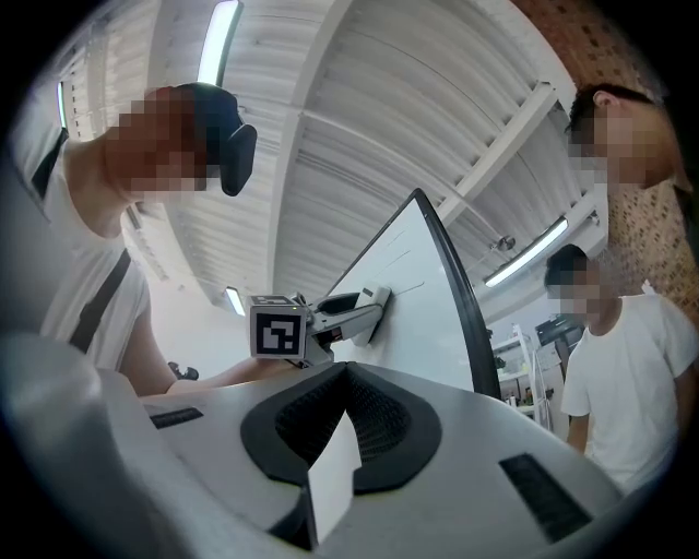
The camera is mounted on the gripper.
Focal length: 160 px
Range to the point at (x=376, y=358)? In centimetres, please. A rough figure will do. About 26 cm
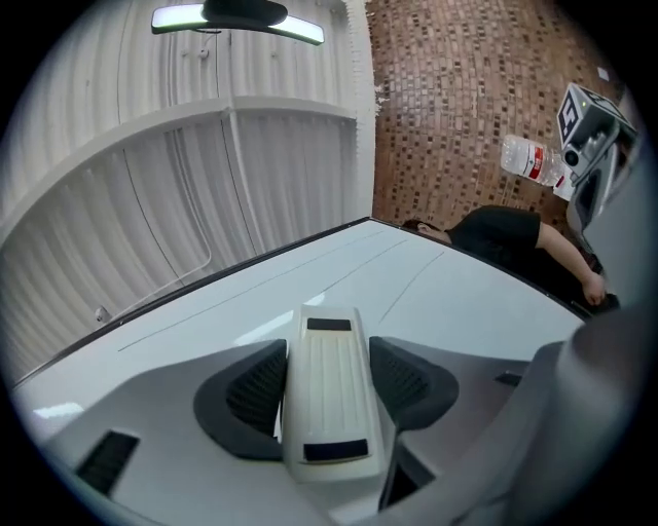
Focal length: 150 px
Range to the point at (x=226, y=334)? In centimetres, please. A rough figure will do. About 14 cm
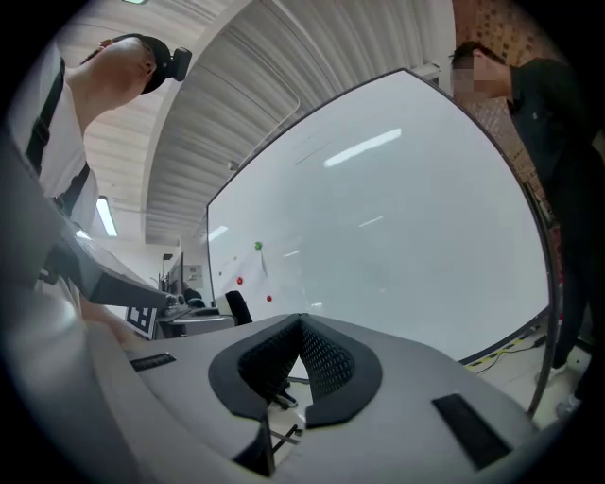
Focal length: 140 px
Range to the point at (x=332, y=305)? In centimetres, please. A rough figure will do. About 35 cm
